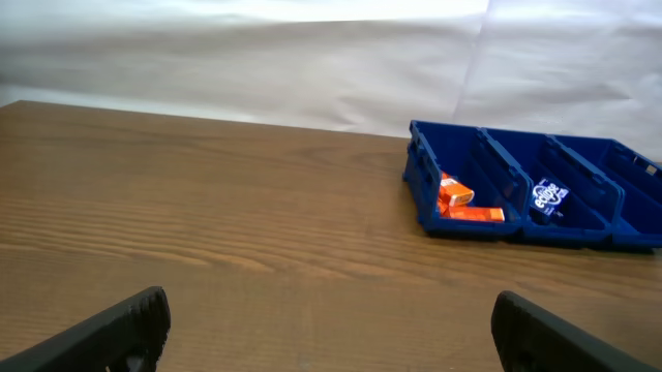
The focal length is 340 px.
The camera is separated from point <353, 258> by 13 inches.
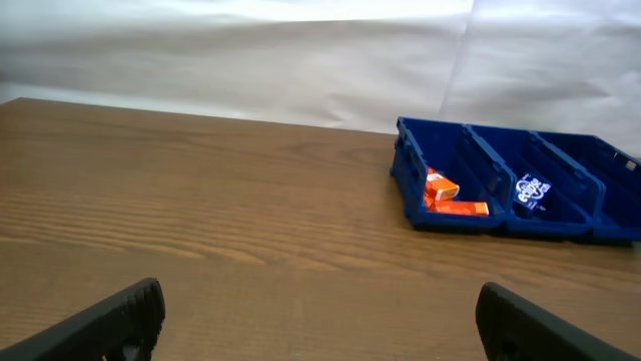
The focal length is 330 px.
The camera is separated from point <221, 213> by 15 inches.
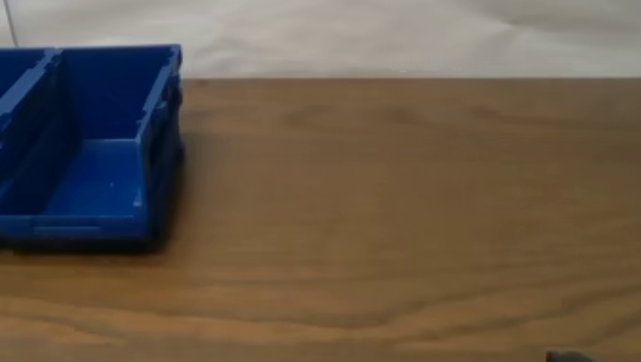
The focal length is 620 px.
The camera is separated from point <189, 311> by 13 inches.
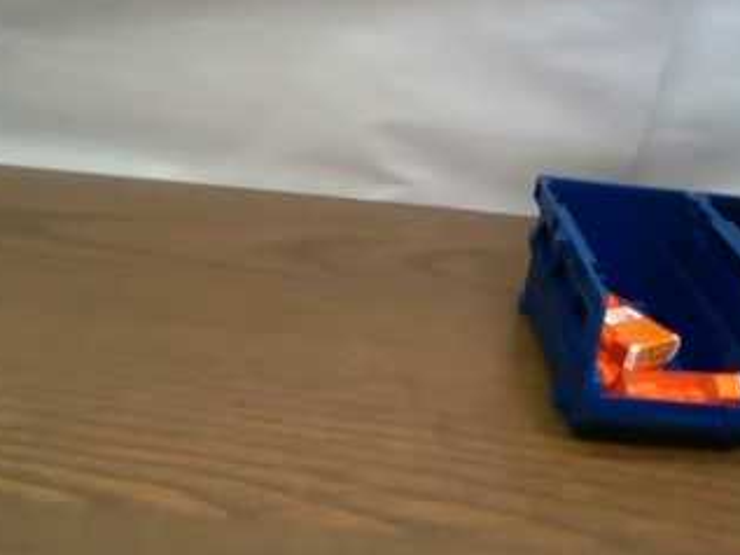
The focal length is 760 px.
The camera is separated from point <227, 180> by 24 inches.
